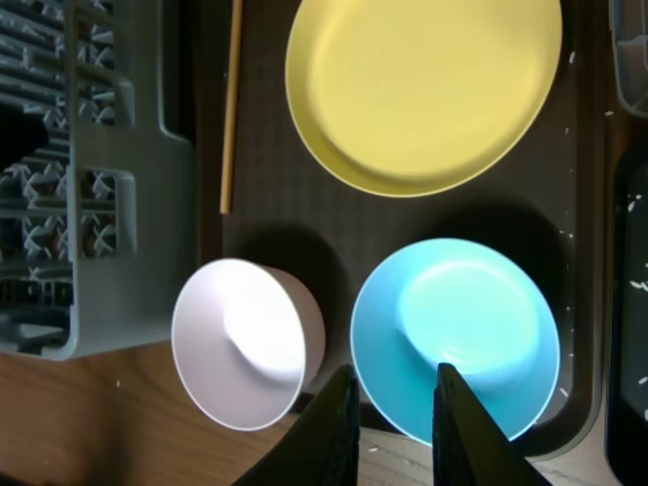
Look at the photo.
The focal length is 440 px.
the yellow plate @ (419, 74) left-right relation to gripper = Right
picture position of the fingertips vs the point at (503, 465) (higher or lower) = Higher
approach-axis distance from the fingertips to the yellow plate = 24.4cm
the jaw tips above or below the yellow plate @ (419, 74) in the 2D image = Below
